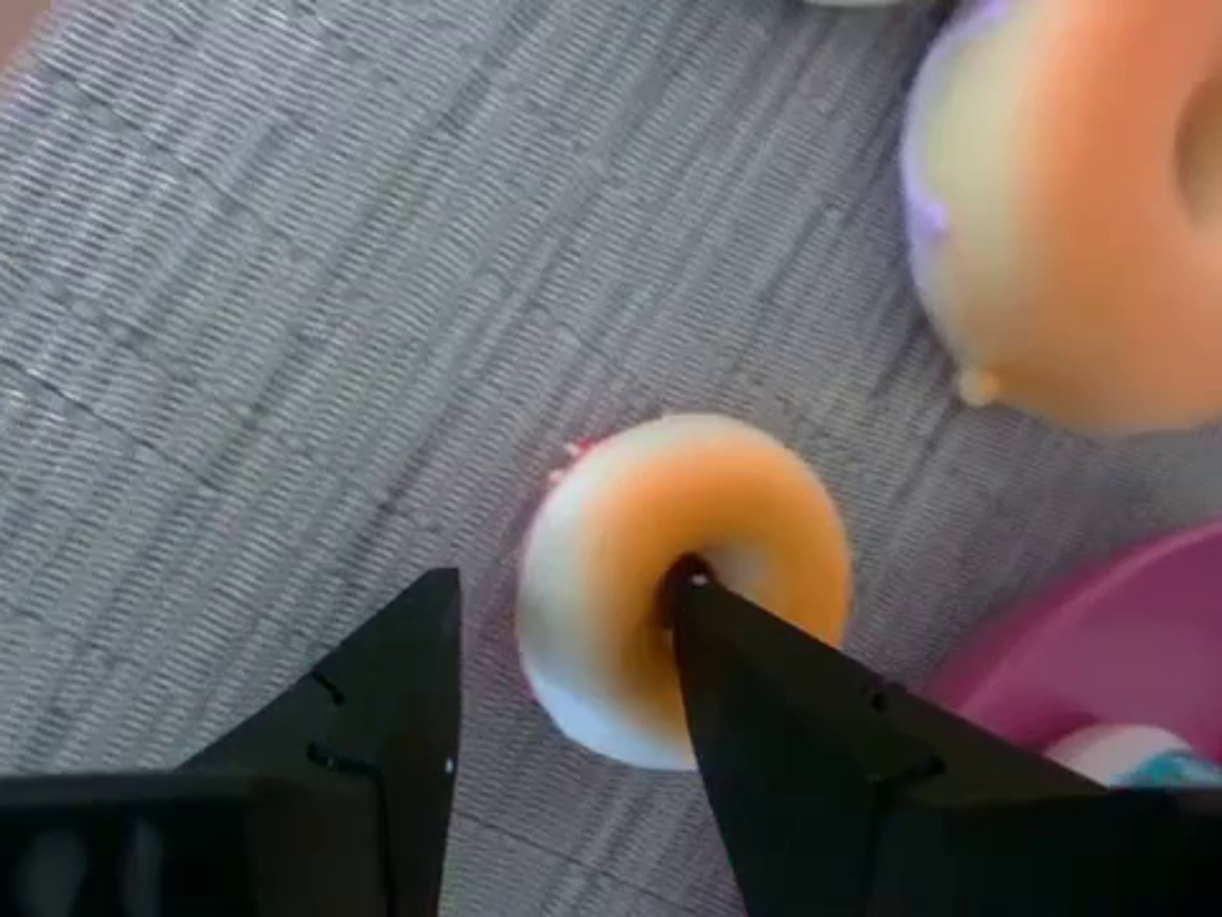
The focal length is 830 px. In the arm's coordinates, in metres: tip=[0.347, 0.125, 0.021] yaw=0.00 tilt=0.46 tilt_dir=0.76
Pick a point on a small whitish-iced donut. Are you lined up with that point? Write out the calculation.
Small whitish-iced donut: at (681, 587)
Spot straight below the gripper: (582, 609)
Offset right in the picture: about 0.010 m
Offset up in the picture: about 0.004 m
Picture right, in the arm's axes = (cos(yaw), sin(yaw)) = (cos(0.00), sin(0.00)) = (1.000, 0.000)
Picture up, in the arm's axes = (-sin(yaw), cos(yaw)) = (0.000, 1.000)
Move = offset right * picture right + offset up * picture up = 0.010 * (1.000, 0.000) + 0.004 * (0.000, 1.000) = (0.010, 0.004) m
New position = tip + move = (0.347, 0.125) + (0.010, 0.004) = (0.357, 0.129) m
Distance to move = sqrt(0.010^2 + 0.004^2) = 0.011 m
Lined up (within 0.02 m)? 0.011 < 0.02, so yes
